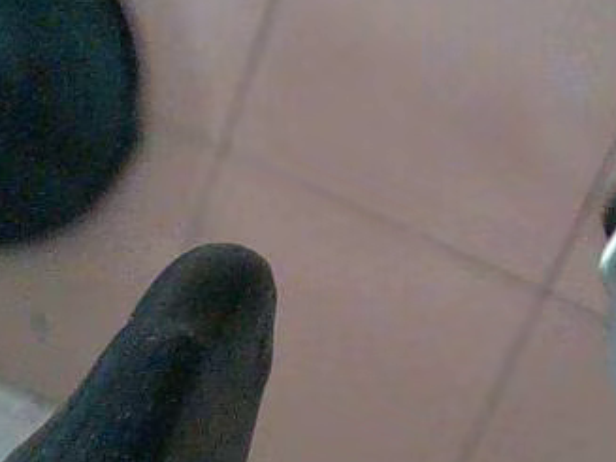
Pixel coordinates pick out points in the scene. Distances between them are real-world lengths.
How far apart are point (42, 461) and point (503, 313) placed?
0.607 meters

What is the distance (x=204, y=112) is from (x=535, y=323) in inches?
13.13

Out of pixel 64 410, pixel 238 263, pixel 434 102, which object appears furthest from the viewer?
pixel 434 102

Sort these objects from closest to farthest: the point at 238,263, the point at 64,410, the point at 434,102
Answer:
the point at 64,410
the point at 238,263
the point at 434,102

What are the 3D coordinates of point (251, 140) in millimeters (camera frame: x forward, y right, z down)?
(666, -46, -77)

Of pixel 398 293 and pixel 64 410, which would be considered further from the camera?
pixel 398 293

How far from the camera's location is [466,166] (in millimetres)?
621

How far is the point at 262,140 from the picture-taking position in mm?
663

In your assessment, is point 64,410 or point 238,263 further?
point 238,263

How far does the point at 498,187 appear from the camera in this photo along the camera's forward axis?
616 millimetres

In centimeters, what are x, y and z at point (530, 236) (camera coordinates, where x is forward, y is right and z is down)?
(61.6, 18.3, 0.4)

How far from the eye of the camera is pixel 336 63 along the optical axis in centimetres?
63.1

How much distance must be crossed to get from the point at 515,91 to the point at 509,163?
5.7 centimetres

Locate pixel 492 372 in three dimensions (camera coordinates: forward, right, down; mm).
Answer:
(651, 160, 123)

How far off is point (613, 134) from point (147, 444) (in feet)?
1.896

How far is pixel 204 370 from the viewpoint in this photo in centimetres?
7.4

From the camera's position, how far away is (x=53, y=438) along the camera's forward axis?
67 mm

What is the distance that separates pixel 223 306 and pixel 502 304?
1.912 ft

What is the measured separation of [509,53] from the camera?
23.13 inches

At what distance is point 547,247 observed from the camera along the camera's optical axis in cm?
61.4

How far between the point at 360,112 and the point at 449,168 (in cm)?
8.6

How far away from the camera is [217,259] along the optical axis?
9.6 centimetres
